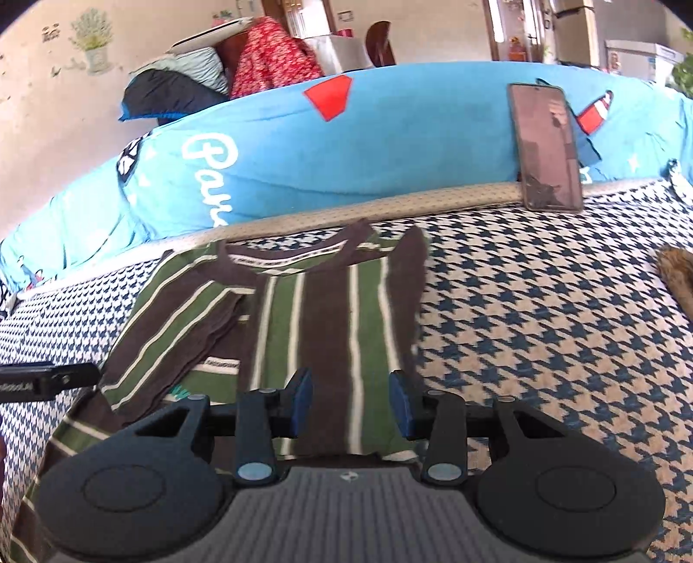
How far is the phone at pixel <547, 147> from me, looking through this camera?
I'd say 29.0 cm.
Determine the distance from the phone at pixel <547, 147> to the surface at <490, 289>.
About 21.0 cm.
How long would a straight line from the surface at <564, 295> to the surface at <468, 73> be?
approx 28.3 cm
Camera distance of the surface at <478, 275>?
That's 25.4 cm.
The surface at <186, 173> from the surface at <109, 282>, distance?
About 21.9 cm apart.
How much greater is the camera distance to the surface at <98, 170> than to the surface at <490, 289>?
The surface at <98, 170> sits 16.5 cm further back.
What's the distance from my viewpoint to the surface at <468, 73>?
It's roughly 29.8 cm from the lens.
